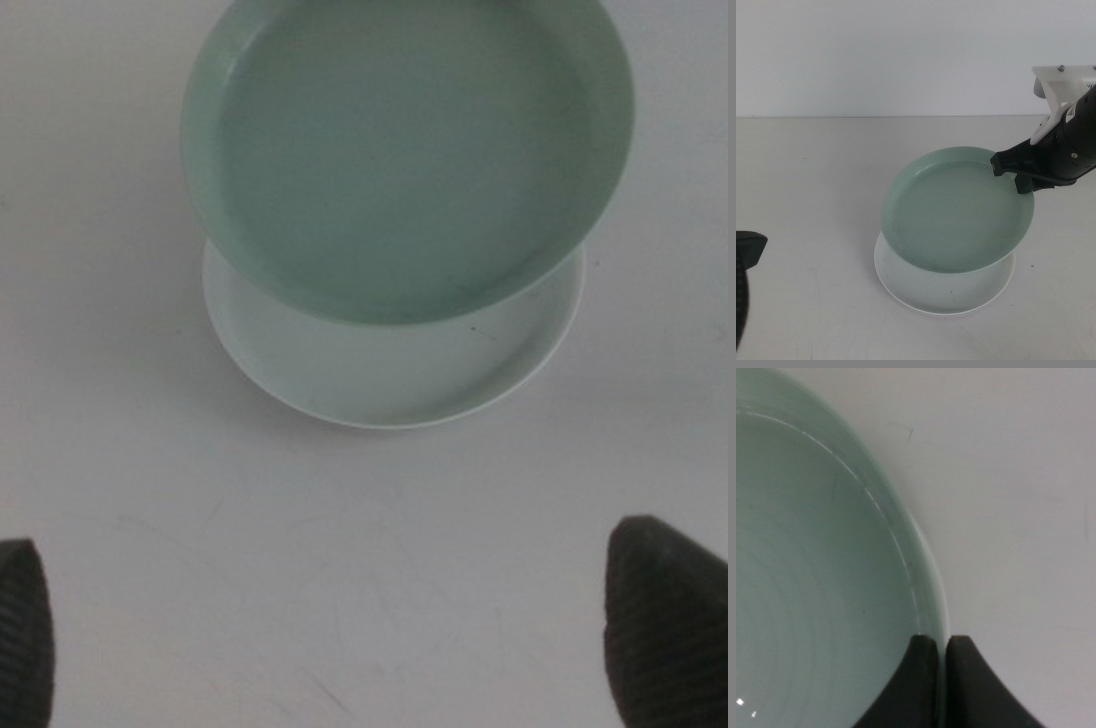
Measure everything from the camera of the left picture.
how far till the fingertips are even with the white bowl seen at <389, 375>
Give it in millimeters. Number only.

312

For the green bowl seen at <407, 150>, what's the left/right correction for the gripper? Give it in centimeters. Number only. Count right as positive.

4.2

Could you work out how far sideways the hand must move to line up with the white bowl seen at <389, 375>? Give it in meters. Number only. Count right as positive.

0.037

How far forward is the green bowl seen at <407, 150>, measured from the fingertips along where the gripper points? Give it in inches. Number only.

12.4

